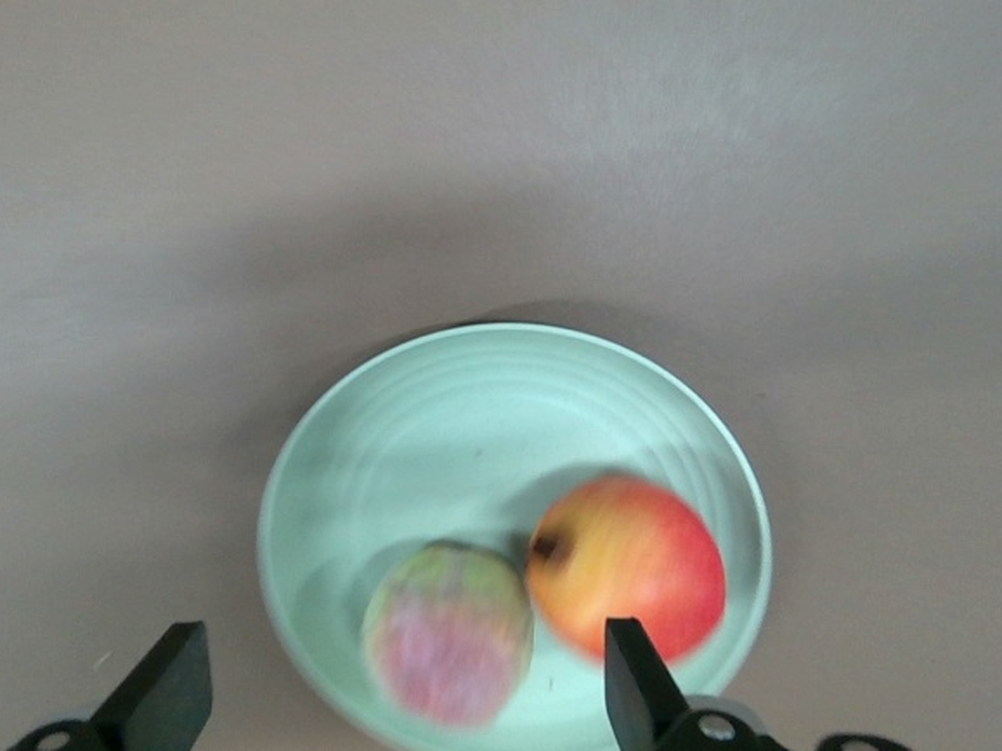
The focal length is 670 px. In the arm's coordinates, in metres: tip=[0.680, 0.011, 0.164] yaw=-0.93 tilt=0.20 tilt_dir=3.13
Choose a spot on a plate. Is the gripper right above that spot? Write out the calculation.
Plate: at (449, 437)
Where the gripper would land: (464, 426)
Gap right in the picture ≈ -0.007 m
Gap up in the picture ≈ -0.006 m
Picture right, in the arm's axes = (cos(yaw), sin(yaw)) = (cos(-0.93), sin(-0.93)) = (0.598, -0.802)
Picture up, in the arm's axes = (-sin(yaw), cos(yaw)) = (0.802, 0.598)
Move = gap right * picture right + gap up * picture up = -0.007 * (0.598, -0.802) + (-0.006) * (0.802, 0.598) = (-0.009, 0.002) m
Target = tip + move = (0.680, 0.011) + (-0.009, 0.002) = (0.671, 0.013) m
Length of the move = sqrt((-0.009)^2 + 0.002^2) = 0.009 m
Lined up (within 0.02 m)? 0.009 < 0.02, so yes
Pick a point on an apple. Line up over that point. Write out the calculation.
Apple: at (618, 548)
Where the gripper would land: (464, 426)
Gap right in the picture ≈ 0.063 m
Gap up in the picture ≈ -0.027 m
Picture right, in the arm's axes = (cos(yaw), sin(yaw)) = (cos(-0.93), sin(-0.93)) = (0.598, -0.802)
Picture up, in the arm's axes = (-sin(yaw), cos(yaw)) = (0.802, 0.598)
Move = gap right * picture right + gap up * picture up = 0.063 * (0.598, -0.802) + (-0.027) * (0.802, 0.598) = (0.016, -0.067) m
Target = tip + move = (0.680, 0.011) + (0.016, -0.067) = (0.696, -0.056) m
Length of the move = sqrt(0.016^2 + (-0.067)^2) = 0.069 m
Lined up already (within 0.02 m)? 0.069 >= 0.02, so no
